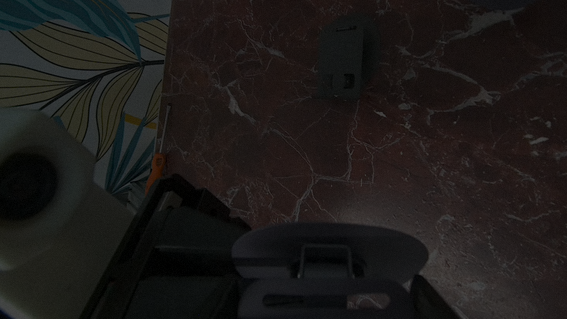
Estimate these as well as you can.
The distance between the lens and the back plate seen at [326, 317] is 8.3 centimetres.
